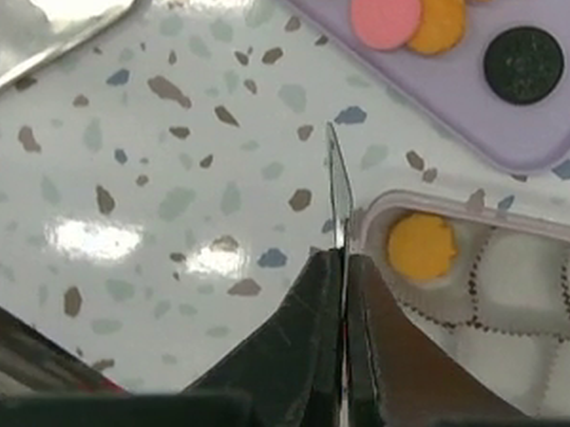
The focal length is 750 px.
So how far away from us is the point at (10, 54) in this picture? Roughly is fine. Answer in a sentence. From the viewpoint of this photo, the point at (10, 54) is 0.49 m away.
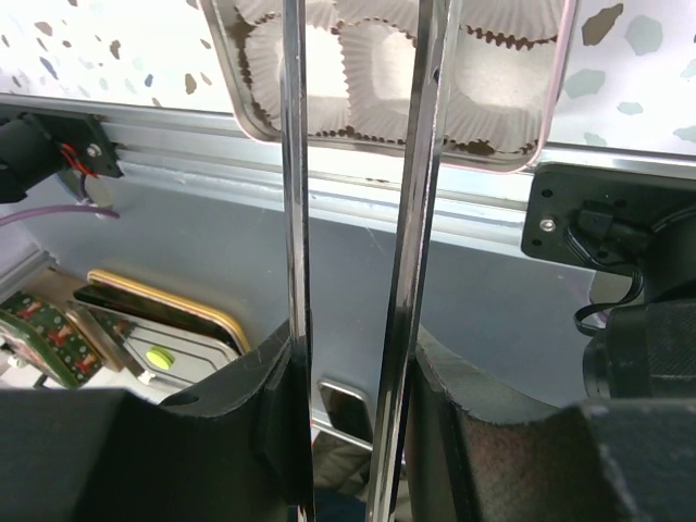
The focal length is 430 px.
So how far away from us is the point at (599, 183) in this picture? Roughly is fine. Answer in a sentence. From the viewpoint of this photo, the point at (599, 183) is 0.25 m away.
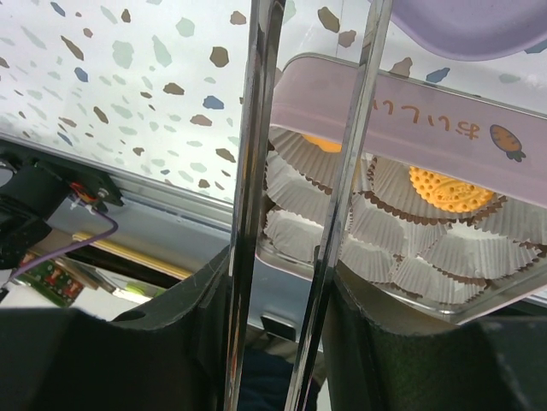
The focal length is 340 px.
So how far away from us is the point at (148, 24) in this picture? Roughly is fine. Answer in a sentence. From the viewpoint of this photo, the point at (148, 24) is 0.21 m away.
